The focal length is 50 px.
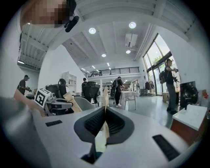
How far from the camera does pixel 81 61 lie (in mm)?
6833

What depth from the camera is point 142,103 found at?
7.483 feet

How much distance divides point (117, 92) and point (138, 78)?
17.285ft

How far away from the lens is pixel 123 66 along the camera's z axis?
605.9 centimetres

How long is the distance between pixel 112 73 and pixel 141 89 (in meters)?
3.890

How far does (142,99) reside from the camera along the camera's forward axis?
2.834 meters

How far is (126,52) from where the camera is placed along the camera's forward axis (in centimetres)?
464.9

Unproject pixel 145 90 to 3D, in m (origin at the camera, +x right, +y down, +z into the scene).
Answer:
(3.896, 0.813, 4.086)

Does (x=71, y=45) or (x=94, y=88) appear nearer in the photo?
(x=94, y=88)

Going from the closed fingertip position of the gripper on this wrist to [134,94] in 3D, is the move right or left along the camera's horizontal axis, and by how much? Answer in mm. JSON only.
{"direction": "right", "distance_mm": 1059}

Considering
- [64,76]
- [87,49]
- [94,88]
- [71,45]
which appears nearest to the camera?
[94,88]

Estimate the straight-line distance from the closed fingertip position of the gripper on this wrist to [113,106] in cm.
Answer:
260.5

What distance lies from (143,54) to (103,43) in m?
4.439

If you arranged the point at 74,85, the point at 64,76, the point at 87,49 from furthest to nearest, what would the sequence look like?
1. the point at 87,49
2. the point at 74,85
3. the point at 64,76

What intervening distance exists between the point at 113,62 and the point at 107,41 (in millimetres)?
2728

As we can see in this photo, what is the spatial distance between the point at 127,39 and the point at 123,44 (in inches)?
50.70

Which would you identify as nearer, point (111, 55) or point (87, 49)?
point (87, 49)

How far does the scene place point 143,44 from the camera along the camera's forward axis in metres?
2.985

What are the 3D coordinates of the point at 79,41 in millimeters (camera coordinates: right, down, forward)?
(-2814, -4374, 3995)

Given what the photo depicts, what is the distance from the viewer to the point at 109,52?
585.9cm

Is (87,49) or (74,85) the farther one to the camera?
(87,49)

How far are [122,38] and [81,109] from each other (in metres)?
5.929

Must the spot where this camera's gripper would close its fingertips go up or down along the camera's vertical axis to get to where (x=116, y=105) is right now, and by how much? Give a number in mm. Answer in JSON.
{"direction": "down", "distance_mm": 1139}

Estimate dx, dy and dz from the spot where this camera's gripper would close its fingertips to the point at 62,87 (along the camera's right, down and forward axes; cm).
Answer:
(-92.2, 3.9, 74.9)

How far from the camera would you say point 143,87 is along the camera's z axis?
439.4 cm

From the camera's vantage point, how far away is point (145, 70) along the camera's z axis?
13.539ft

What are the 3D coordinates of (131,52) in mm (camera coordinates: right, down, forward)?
(3247, -3802, 5174)
